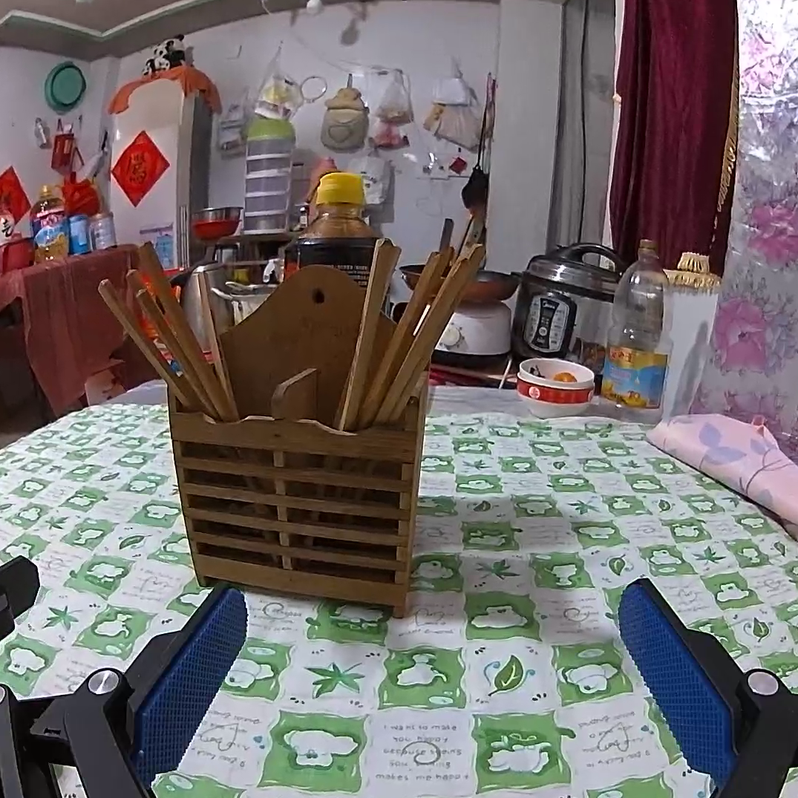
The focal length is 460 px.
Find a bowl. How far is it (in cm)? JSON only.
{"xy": [549, 398], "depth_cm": 63.2}
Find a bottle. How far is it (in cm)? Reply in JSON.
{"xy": [636, 344], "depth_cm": 65.3}
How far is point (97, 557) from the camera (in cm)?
26.6
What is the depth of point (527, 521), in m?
0.372
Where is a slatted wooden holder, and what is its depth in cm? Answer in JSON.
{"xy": [339, 492], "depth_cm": 24.1}
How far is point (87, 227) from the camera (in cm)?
134.8
